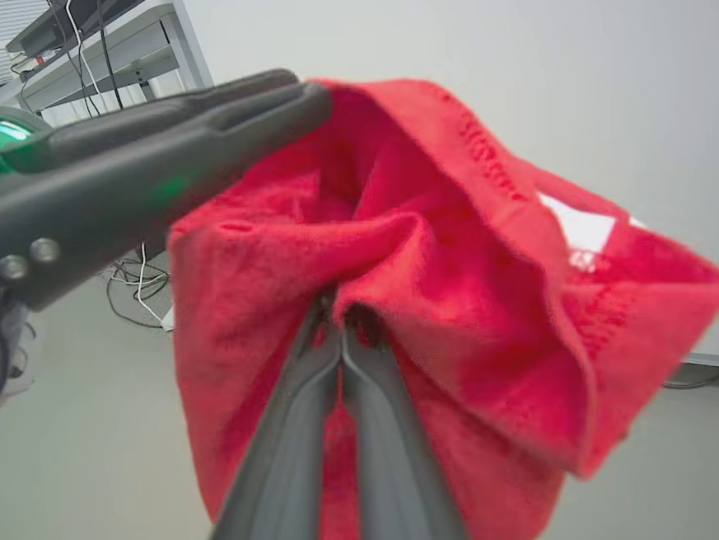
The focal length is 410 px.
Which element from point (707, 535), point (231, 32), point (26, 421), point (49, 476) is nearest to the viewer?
point (707, 535)

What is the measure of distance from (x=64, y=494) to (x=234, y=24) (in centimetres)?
91.8

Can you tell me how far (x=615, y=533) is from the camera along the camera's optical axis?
0.483 meters

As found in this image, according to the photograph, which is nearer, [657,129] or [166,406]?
[657,129]

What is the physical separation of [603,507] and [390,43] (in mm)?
675

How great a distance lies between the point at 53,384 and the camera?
1.083 meters

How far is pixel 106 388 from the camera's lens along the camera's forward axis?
3.306ft

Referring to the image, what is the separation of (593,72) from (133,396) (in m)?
1.097

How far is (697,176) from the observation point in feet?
1.555

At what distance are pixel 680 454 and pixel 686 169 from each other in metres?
0.382

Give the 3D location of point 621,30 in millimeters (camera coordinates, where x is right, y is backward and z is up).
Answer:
(284, -438, 260)

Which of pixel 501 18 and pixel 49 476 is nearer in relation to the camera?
pixel 501 18

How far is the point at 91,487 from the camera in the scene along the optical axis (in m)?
0.732

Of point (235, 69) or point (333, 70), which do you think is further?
point (235, 69)

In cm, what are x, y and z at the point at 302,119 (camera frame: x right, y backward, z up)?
(-1.5, -10.2, 3.8)

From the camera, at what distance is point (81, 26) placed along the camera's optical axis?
0.902 m

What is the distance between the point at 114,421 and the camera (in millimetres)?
890

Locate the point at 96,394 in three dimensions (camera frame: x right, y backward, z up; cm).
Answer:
(-67.9, -99.9, -32.1)

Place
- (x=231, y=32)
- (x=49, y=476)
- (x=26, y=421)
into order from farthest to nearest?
(x=26, y=421) → (x=49, y=476) → (x=231, y=32)

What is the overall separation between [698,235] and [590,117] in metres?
0.202

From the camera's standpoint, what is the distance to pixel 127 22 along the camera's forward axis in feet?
2.661

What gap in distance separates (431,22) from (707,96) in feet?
1.061

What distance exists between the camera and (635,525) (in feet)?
1.590
